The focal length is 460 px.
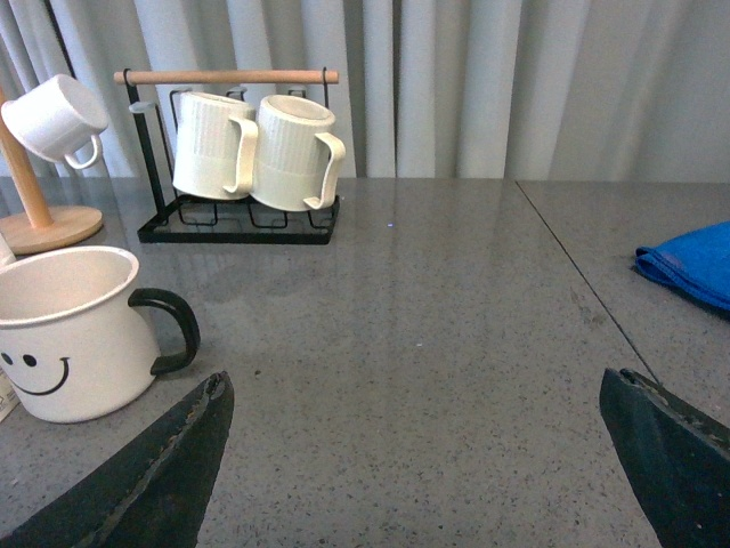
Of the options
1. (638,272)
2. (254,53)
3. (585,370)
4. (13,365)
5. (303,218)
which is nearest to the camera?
(13,365)

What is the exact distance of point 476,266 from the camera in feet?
1.532

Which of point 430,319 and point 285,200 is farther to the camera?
point 285,200

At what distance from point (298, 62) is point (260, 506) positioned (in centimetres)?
62.7

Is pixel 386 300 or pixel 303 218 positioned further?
pixel 303 218

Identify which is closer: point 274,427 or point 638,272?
point 274,427

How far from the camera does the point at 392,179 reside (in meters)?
0.715

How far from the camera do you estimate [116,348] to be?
0.275m

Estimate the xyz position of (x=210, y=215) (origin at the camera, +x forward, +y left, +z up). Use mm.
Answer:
(585, 201, 83)

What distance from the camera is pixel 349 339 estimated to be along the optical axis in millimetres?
362

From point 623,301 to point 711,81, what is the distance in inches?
19.16

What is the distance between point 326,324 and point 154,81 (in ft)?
1.105

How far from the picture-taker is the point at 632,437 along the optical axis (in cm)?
8.9

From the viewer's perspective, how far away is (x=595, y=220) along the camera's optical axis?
22.28 inches

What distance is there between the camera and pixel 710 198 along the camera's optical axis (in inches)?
25.05

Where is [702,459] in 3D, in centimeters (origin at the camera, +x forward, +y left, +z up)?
(7.3, -5.5, -2.9)

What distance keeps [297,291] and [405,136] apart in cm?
38.7

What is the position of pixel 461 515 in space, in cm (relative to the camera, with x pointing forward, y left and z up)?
(23.4, -5.0, -12.2)

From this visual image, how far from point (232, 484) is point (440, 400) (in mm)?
139

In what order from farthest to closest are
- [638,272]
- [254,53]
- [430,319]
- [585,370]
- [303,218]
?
[254,53]
[303,218]
[638,272]
[430,319]
[585,370]

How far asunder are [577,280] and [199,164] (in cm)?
39.2

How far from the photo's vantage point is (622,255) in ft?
1.590

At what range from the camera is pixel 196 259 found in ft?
1.582
